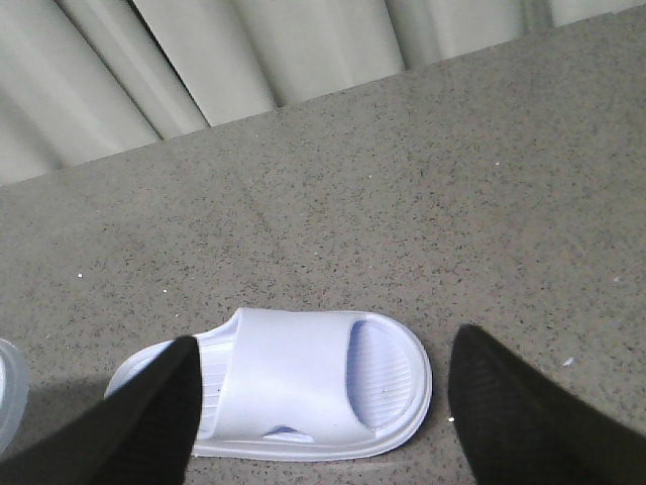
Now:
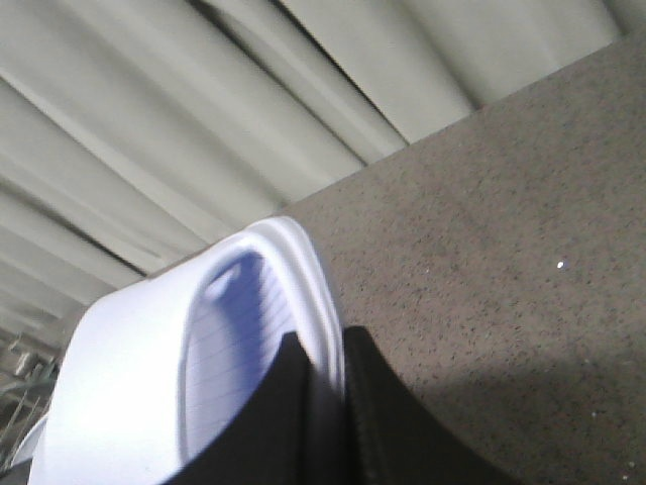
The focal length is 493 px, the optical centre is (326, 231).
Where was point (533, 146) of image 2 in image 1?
[316, 148]
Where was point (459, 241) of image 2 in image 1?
[236, 224]
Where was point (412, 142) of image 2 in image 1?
[211, 126]
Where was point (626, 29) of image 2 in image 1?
[404, 67]
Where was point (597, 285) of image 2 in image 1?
[341, 271]
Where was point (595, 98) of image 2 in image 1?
[370, 117]
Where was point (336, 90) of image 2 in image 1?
[136, 50]
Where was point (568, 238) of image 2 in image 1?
[328, 231]
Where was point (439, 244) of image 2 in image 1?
[217, 224]
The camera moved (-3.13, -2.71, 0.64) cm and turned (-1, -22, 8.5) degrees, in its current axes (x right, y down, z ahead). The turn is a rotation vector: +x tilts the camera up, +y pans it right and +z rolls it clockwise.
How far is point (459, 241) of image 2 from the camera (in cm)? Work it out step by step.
In image 1: (236, 224)
Lens distortion: small
Without the rotation = (236, 224) rotated by (1, 22, -8.5) degrees = (426, 214)
Disparity in x = 426 − 459 = -33 px
Pixels from centre = 426 − 326 = 100 px
Depth = (focal length × move right − pixels from centre × move ahead) / disparity = (493 × (-3.13) − 100 × 0.64) / (-33) = (-1543.09 − 64) / (-33) = -1607.09 / (-33) = 48.7 cm
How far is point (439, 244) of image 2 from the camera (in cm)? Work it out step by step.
In image 1: (217, 224)
Lens distortion: small
Without the rotation = (217, 224) rotated by (1, 22, -8.5) degrees = (408, 217)
Disparity in x = 408 − 439 = -31 px
Pixels from centre = 408 − 326 = 82 px
Depth = (focal length × move right − pixels from centre × move ahead) / disparity = (493 × (-3.13) − 82 × 0.64) / (-31) = (-1543.09 − 52.48) / (-31) = -1595.57 / (-31) = 51.5 cm
